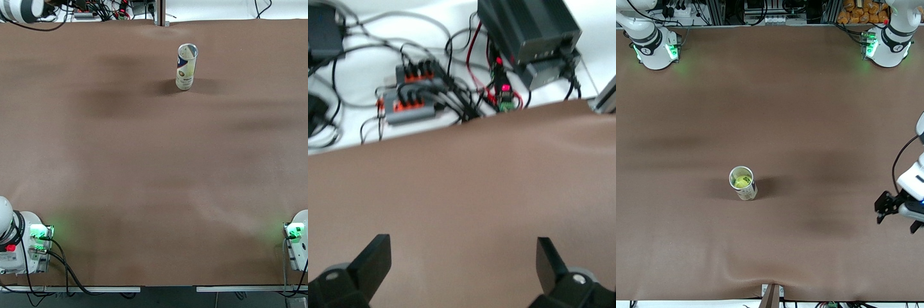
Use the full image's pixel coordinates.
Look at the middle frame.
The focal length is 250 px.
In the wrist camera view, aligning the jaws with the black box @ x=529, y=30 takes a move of 10.0 cm right and 26.5 cm up.
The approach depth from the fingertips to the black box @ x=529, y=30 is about 30.6 cm.
